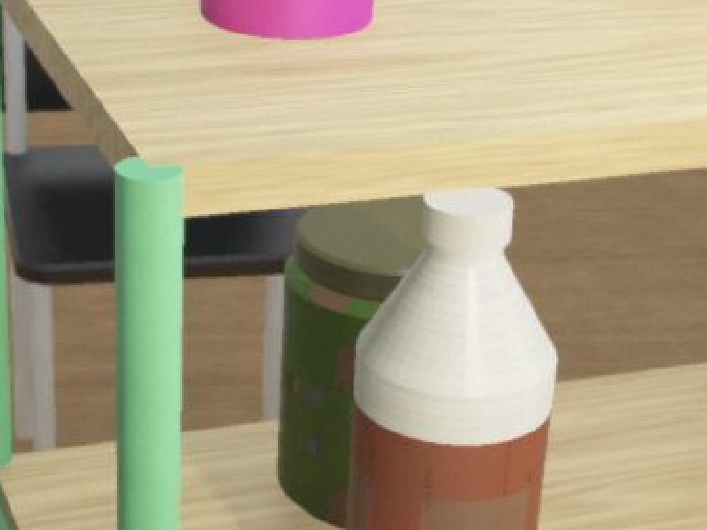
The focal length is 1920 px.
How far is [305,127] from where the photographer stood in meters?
0.56

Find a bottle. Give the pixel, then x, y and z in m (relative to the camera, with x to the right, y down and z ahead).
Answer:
(447, 467), at (0.032, 0.069, 0.651)

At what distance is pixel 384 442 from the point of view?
0.66 meters

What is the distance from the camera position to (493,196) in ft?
2.14

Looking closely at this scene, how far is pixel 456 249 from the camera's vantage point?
64.1cm

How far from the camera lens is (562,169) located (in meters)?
0.57

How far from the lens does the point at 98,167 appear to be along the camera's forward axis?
267.2 centimetres

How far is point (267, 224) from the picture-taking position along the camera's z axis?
8.257ft
